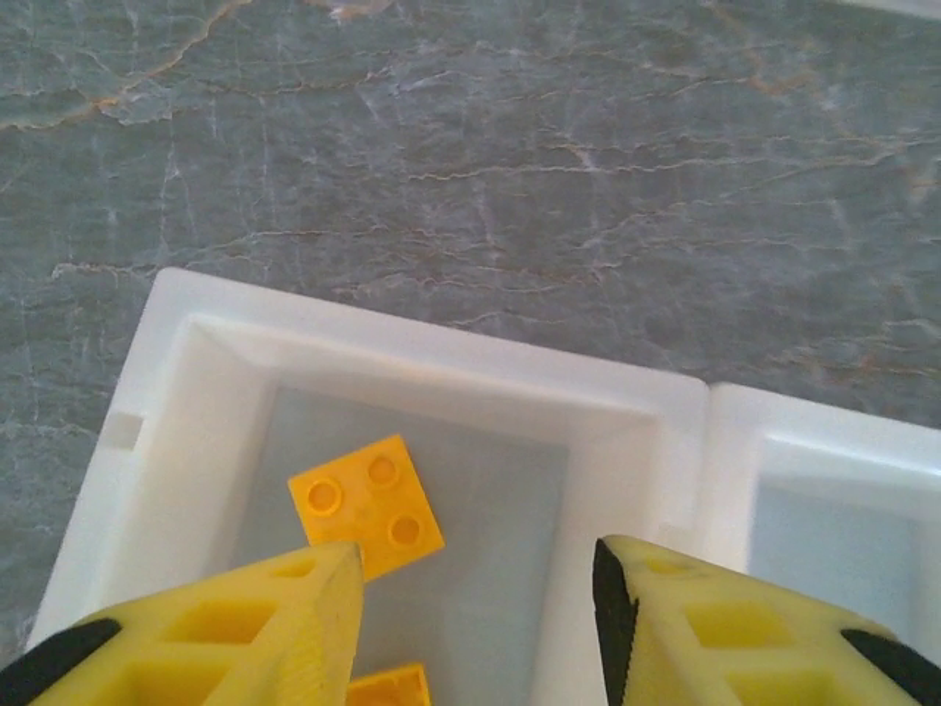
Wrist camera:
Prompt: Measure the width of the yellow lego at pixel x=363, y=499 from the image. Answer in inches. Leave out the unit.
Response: 1.3

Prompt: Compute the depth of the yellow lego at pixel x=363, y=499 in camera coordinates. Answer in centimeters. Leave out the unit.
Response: 14.7

